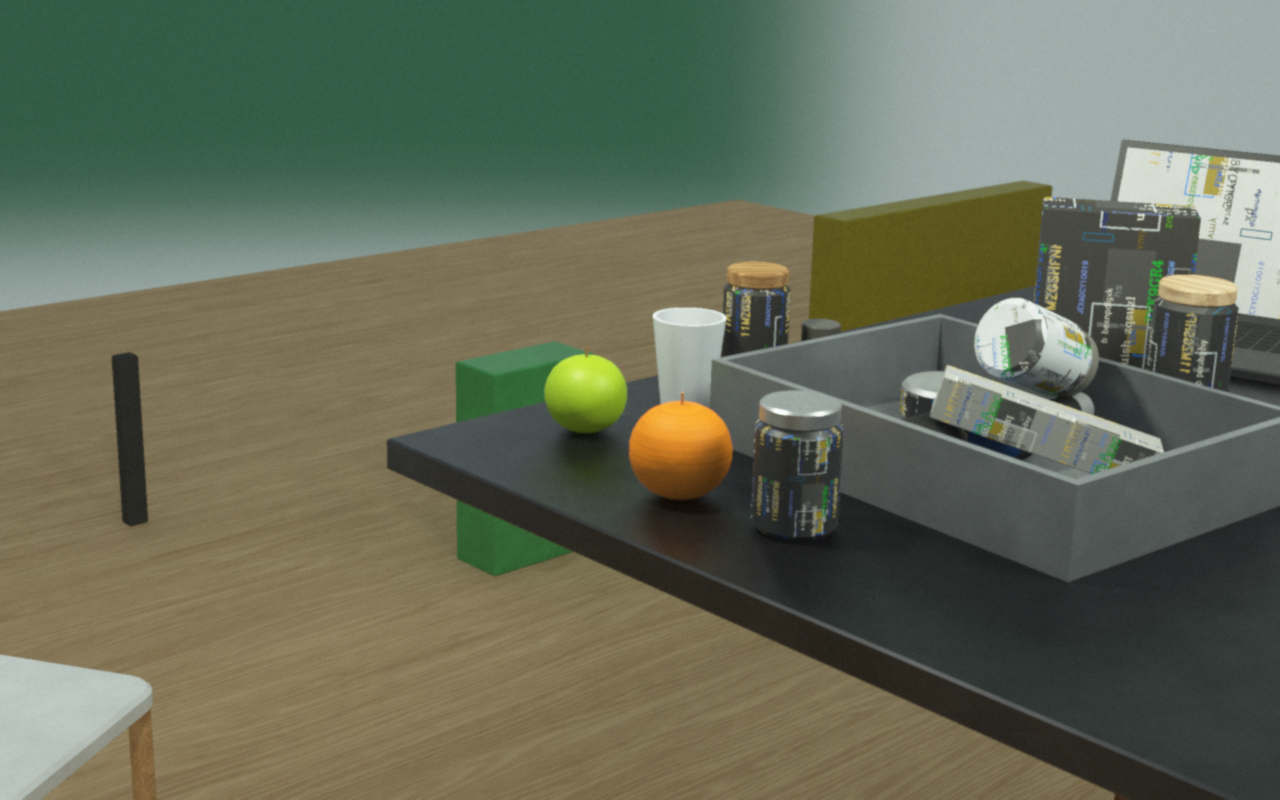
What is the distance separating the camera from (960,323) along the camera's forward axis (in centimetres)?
169.0

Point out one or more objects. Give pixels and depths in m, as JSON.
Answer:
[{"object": "jar", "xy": [797, 465], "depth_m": 1.305}, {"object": "cup", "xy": [687, 352], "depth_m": 1.597}]

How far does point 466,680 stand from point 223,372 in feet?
7.081

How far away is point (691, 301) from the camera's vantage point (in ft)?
19.780

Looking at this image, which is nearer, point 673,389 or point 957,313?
point 673,389

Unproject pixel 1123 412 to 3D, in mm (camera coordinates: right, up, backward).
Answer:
(433, -11, -1557)

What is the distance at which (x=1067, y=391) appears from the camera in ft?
4.995

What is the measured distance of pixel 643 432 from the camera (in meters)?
1.386

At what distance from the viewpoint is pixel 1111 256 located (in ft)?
5.328

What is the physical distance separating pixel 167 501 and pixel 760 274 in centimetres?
272.0

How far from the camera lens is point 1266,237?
6.475 feet

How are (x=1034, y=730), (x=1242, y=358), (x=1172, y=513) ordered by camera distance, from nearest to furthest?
(x=1034, y=730), (x=1172, y=513), (x=1242, y=358)

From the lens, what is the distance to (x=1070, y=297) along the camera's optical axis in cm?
164.3

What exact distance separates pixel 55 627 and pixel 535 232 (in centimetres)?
397.4

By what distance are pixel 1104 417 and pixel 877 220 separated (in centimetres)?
276.6

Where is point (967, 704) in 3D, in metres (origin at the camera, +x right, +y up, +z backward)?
(0.208, -0.193, -1.102)

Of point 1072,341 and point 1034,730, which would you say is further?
point 1072,341

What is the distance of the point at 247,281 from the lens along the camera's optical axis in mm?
6153
